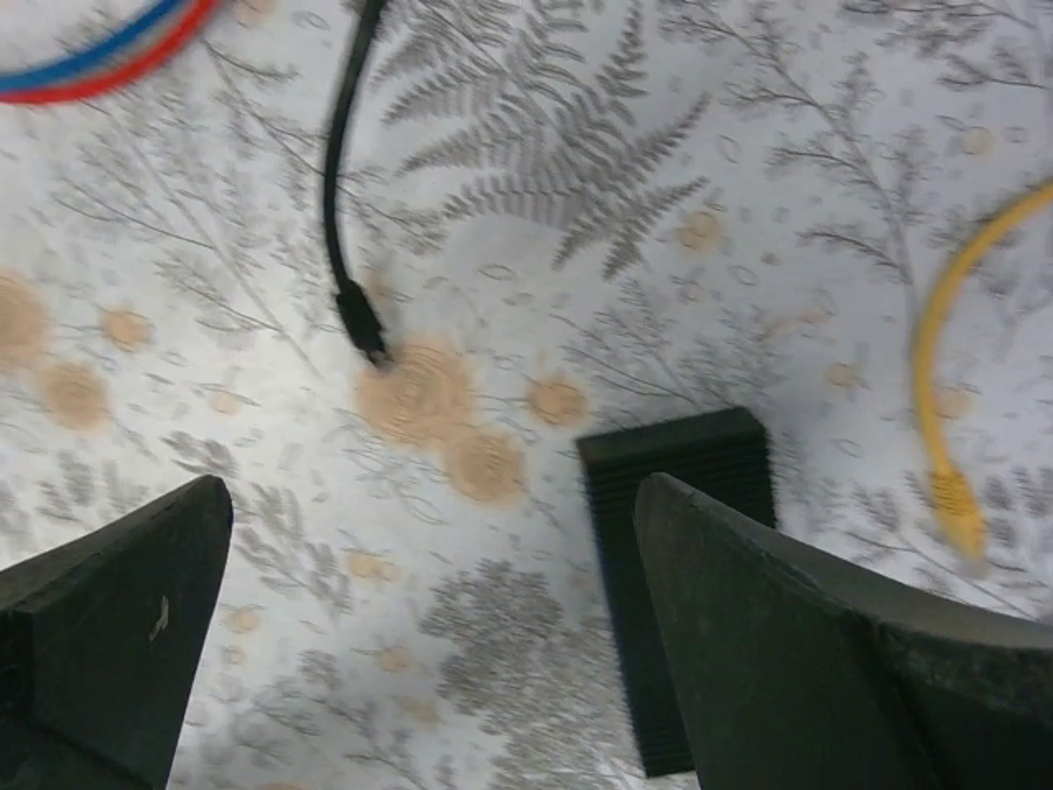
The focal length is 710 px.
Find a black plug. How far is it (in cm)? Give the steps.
Pixel: (364, 328)
Edge pixels: (340, 284), (386, 369)
Apparent span = √((386 - 340)² + (369 - 284)²) = 97 px
Actual span ≈ 3.7 cm
Distance from the camera = focal length × actual span / apparent span = 710 × 3.7 / 97 = 27.1 cm
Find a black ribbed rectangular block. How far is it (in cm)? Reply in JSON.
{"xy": [708, 448], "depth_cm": 25.1}
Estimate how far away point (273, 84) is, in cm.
25.6
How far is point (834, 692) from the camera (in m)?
0.075
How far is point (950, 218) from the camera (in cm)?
25.0
